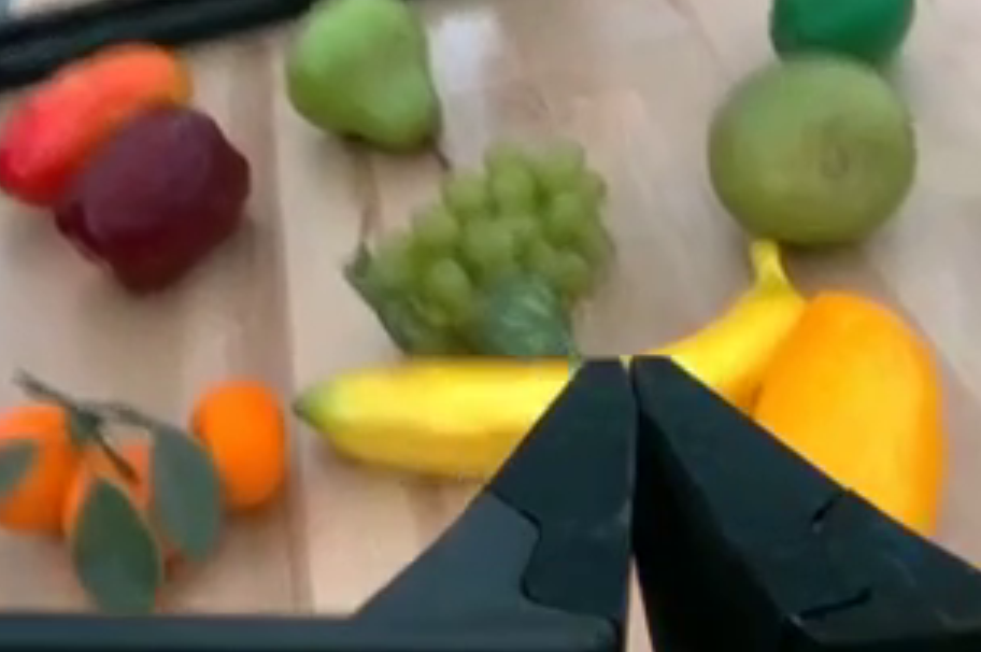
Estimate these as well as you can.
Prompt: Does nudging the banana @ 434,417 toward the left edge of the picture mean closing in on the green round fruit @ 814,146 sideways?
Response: no

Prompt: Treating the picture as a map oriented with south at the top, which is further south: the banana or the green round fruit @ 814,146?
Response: the green round fruit

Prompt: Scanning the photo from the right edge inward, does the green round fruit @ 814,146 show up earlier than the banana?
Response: yes

